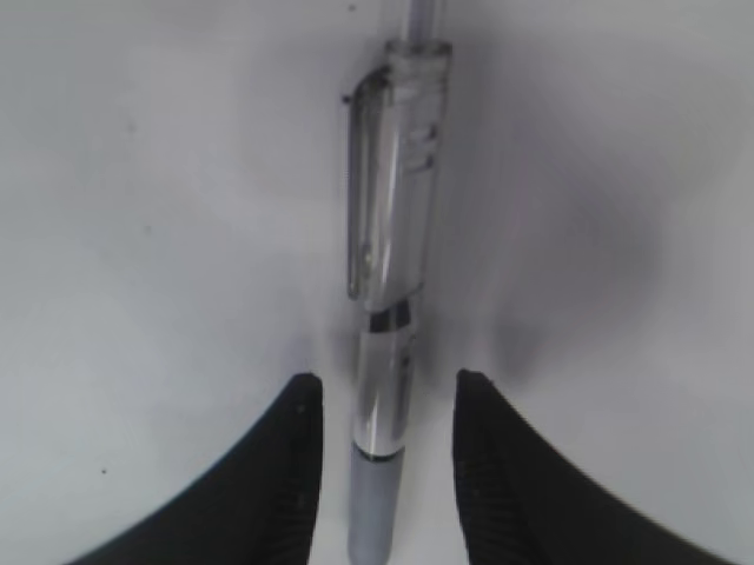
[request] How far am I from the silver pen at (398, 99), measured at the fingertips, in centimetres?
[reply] Distance is 6.5 centimetres.
